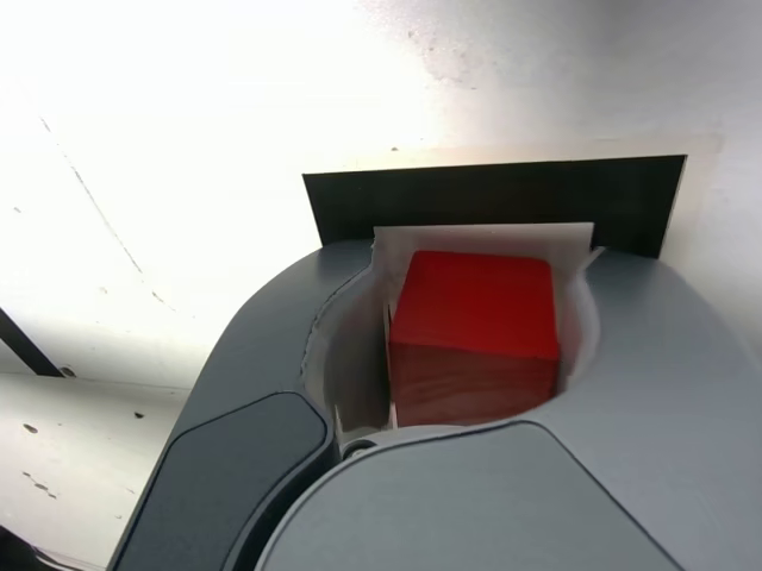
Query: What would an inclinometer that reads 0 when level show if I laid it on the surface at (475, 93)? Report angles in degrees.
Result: Approx. 0 deg.
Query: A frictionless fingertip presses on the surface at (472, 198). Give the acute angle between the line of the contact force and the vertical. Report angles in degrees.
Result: Approx. 0 deg.
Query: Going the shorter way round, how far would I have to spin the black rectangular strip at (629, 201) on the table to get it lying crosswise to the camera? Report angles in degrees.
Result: Approx. 8 deg.
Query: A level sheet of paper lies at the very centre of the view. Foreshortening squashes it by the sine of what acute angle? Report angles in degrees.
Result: Approx. 47 deg.
